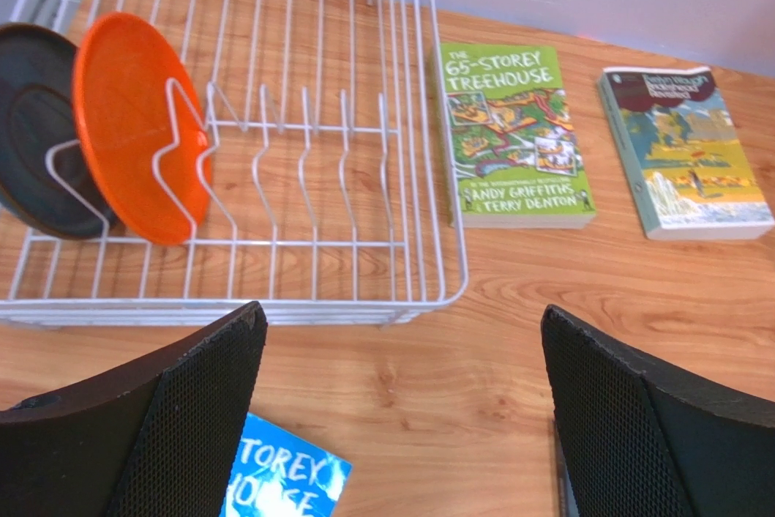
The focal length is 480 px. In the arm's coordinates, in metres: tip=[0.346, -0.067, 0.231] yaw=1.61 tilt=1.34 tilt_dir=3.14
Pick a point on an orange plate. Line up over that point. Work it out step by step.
Orange plate: at (133, 127)
Going straight down, the gripper lands at: (351, 418)
Error right in the picture ≈ -0.159 m
Error up in the picture ≈ 0.161 m
Picture right, in the arm's axes = (cos(yaw), sin(yaw)) = (cos(1.61), sin(1.61)) = (-0.039, 0.999)
Picture up, in the arm's axes = (-sin(yaw), cos(yaw)) = (-0.999, -0.039)
Move = error right × picture right + error up × picture up = -0.159 × (-0.039, 0.999) + 0.161 × (-0.999, -0.039) = (-0.155, -0.165) m
Goal = tip + move = (0.346, -0.067) + (-0.155, -0.165) = (0.191, -0.232) m
Distance to move = √((-0.155)² + (-0.165)²) = 0.226 m
Lined up before moving (within 0.02 m)? 0.226 ≥ 0.02, so no
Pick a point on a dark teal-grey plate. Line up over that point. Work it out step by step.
Dark teal-grey plate: at (6, 121)
Going straight down, the gripper lands at: (351, 418)
Error right in the picture ≈ -0.221 m
Error up in the picture ≈ 0.144 m
Picture right, in the arm's axes = (cos(yaw), sin(yaw)) = (cos(1.61), sin(1.61)) = (-0.039, 0.999)
Picture up, in the arm's axes = (-sin(yaw), cos(yaw)) = (-0.999, -0.039)
Move = error right × picture right + error up × picture up = -0.221 × (-0.039, 0.999) + 0.144 × (-0.999, -0.039) = (-0.135, -0.226) m
Goal = tip + move = (0.346, -0.067) + (-0.135, -0.226) = (0.211, -0.293) m
Distance to move = √((-0.135)² + (-0.226)²) = 0.263 m
Lined up before moving (within 0.02 m)? 0.263 ≥ 0.02, so no
